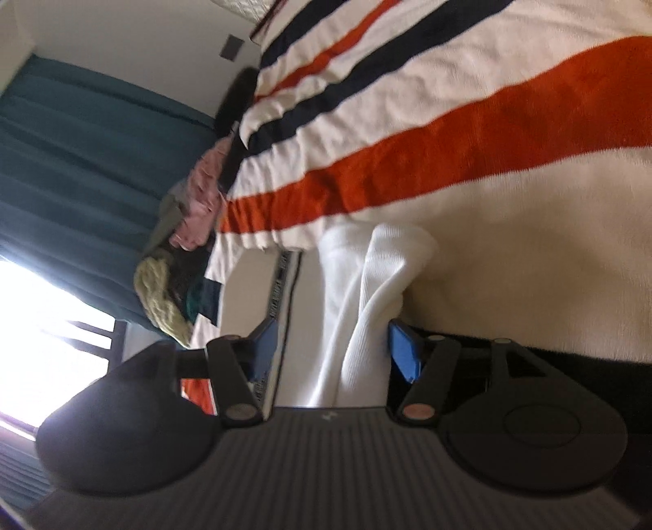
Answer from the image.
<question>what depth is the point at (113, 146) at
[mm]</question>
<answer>about 1419 mm</answer>
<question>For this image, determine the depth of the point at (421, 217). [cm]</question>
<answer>about 23.8 cm</answer>
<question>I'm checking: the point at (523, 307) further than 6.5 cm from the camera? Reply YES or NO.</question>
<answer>YES</answer>
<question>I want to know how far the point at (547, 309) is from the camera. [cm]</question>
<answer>about 13.2 cm</answer>
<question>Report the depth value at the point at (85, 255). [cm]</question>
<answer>about 129.4 cm</answer>
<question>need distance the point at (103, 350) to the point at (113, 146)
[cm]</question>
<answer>about 128.1 cm</answer>
